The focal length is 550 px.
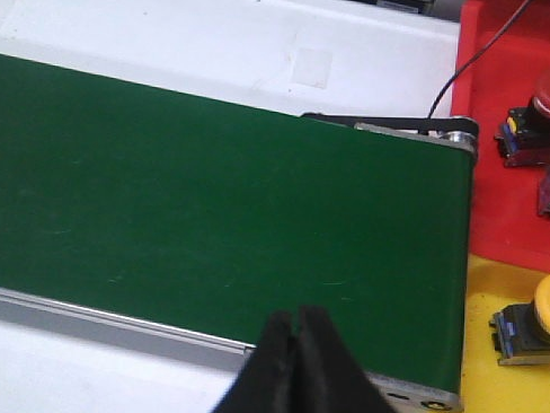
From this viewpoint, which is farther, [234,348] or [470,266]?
[470,266]

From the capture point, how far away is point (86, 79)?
1.189 ft

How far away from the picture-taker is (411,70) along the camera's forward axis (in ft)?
1.530

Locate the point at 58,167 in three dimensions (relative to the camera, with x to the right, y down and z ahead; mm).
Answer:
(-127, -23, 332)

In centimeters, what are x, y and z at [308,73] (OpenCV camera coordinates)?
(2.8, -11.1, 46.2)

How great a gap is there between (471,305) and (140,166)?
0.760ft

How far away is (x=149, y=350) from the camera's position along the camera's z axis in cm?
35.3

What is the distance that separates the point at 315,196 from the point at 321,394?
25.0 cm

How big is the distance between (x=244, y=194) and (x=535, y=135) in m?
0.215

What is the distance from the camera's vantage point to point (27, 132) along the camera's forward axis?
0.343 meters

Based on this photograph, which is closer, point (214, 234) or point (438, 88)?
point (214, 234)

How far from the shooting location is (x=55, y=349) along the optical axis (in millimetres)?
351

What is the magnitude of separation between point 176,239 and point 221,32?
240mm

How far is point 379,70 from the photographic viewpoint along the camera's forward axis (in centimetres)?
46.6

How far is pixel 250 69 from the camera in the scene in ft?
1.519

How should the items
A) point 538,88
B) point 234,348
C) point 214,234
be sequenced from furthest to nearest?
point 538,88, point 214,234, point 234,348

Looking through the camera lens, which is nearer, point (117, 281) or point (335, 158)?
point (117, 281)

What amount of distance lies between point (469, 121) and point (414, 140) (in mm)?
40

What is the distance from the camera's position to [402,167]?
338 millimetres

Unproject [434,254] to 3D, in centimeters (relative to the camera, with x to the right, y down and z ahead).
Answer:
(9.0, 2.7, 31.2)

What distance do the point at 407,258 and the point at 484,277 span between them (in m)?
0.083

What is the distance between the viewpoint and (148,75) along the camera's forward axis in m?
0.457

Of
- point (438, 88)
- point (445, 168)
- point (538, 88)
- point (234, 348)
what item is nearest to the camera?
point (234, 348)
